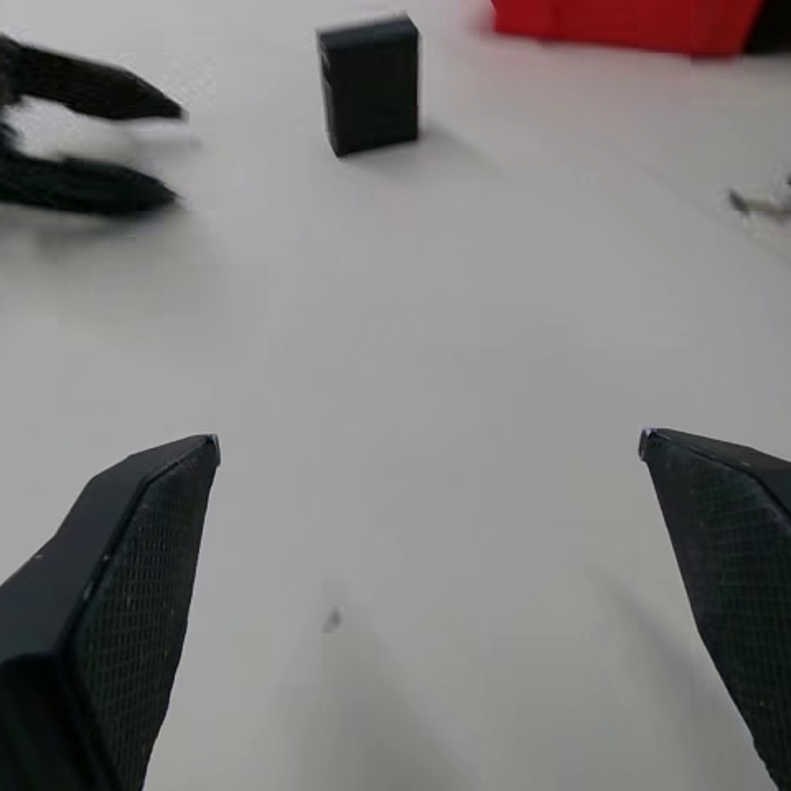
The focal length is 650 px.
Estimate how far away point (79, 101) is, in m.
0.31
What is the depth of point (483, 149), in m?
0.32
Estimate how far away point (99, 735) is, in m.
0.06
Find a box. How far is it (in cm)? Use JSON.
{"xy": [369, 83], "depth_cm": 28.8}
